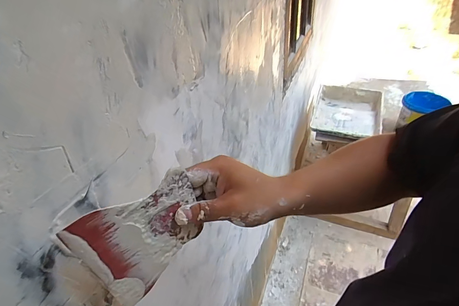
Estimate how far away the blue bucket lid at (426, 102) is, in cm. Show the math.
Edge pixels: (401, 101), (451, 103)
Physical span: about 20.2 cm
Span in the image = sqrt((451 - 401)^2 + (103 - 101)^2) = 50 px
Focal length: about 290 px
Depth = focal length * physical span / span in the image = 290 * 20.2 / 50 = 117.2 cm
